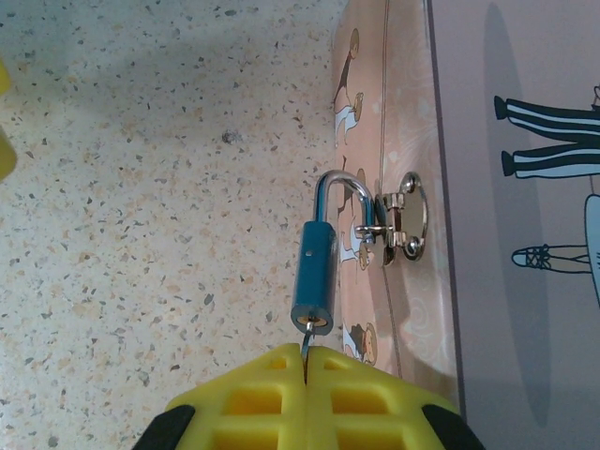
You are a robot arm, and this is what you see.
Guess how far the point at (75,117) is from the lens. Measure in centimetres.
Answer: 15.4 centimetres.
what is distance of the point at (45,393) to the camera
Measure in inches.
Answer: 5.3 inches.
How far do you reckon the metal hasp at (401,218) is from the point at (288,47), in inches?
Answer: 4.9 inches.
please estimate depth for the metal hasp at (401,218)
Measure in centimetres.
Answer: 9.5 centimetres.
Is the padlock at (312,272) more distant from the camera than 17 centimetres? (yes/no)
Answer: No.
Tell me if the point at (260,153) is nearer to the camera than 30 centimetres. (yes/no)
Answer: Yes.
